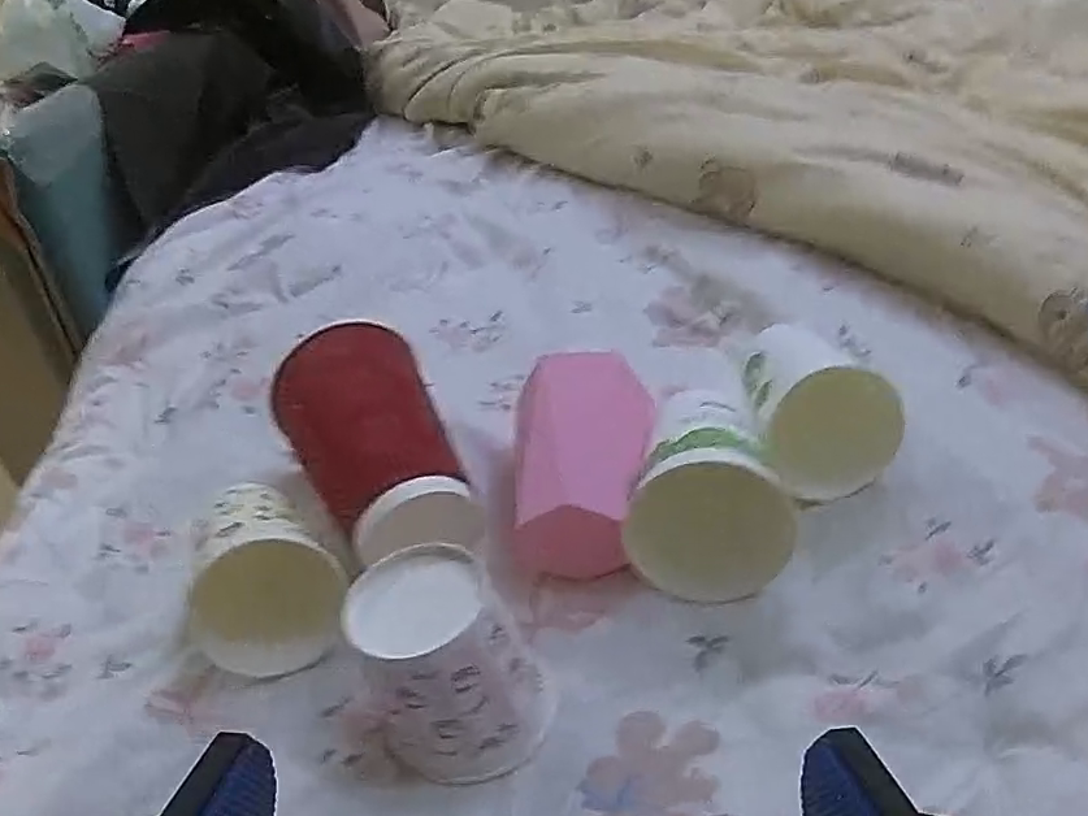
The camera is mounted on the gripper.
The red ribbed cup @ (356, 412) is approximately 7 cm in width.
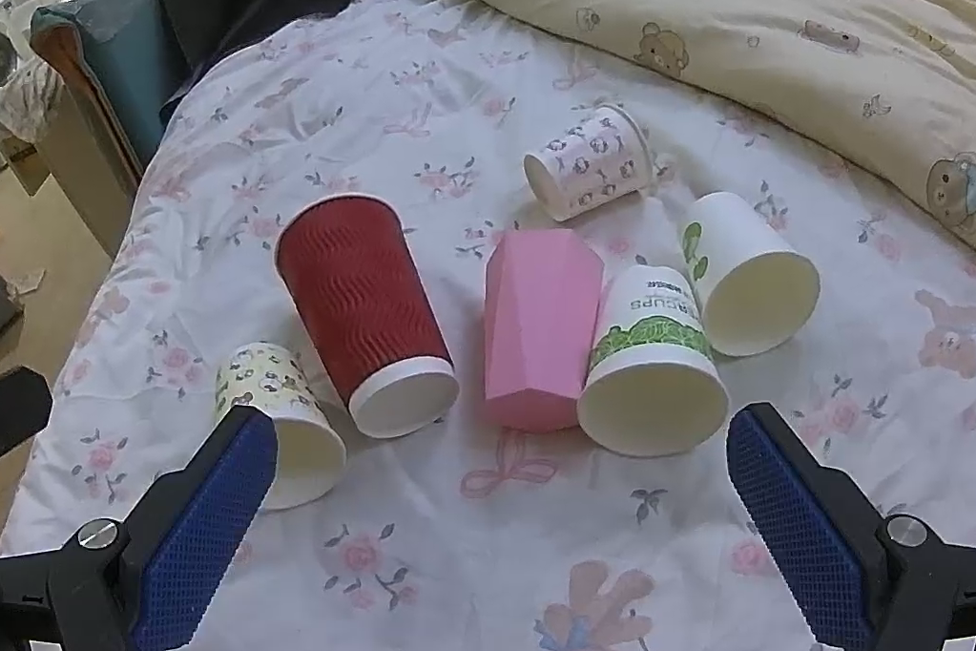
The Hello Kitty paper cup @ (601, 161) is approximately 6 cm in width.
